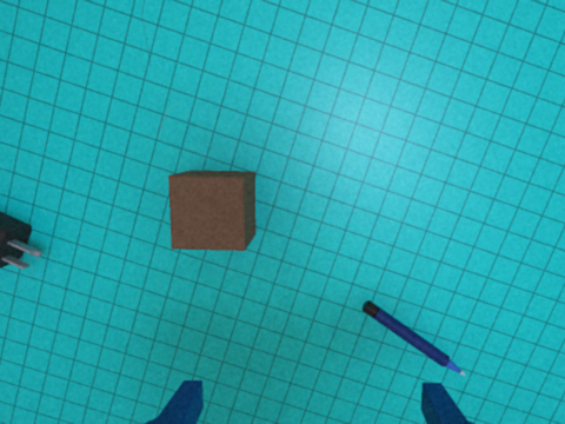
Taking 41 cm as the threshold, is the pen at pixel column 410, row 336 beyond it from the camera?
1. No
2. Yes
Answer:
1. No
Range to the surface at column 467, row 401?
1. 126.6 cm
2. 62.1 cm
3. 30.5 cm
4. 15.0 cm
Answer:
3. 30.5 cm
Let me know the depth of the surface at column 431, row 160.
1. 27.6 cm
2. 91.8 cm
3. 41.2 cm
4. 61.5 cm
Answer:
1. 27.6 cm
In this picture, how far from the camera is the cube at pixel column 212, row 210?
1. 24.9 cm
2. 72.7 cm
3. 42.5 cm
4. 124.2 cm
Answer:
1. 24.9 cm
